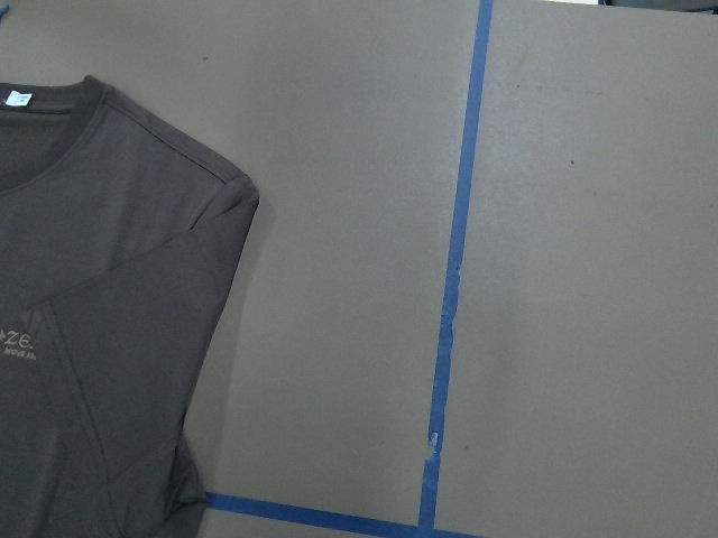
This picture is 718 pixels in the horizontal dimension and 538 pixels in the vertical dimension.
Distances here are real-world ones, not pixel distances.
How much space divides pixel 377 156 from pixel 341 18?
124mm

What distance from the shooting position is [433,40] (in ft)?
1.337

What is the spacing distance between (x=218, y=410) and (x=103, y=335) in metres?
0.100

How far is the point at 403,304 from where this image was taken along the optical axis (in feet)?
1.188

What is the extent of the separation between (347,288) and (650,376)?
21.0cm

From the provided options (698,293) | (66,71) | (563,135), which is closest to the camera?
(698,293)

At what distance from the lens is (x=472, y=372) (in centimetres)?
34.9

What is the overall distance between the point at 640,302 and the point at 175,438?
328 millimetres

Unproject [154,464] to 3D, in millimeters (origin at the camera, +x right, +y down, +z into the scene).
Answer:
(-138, 132, 346)

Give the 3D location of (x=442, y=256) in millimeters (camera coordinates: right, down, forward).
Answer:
(58, -8, 368)

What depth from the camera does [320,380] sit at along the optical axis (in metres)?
0.354

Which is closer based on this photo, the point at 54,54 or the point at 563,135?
the point at 563,135

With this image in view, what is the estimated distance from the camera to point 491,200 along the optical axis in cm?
37.6

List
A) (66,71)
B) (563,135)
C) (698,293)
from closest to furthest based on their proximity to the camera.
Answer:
(698,293)
(563,135)
(66,71)

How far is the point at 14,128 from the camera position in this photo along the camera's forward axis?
16.16 inches

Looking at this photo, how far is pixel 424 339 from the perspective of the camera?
35.6 cm

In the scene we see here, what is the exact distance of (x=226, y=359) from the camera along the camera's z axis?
1.183 feet

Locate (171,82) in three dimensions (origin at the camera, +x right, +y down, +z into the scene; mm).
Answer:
(-151, -147, 412)

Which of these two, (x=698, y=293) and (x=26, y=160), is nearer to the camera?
(x=698, y=293)

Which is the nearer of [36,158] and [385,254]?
[385,254]

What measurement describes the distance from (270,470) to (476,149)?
268 mm

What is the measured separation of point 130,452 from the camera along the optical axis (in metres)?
0.349

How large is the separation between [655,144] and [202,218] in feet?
1.105
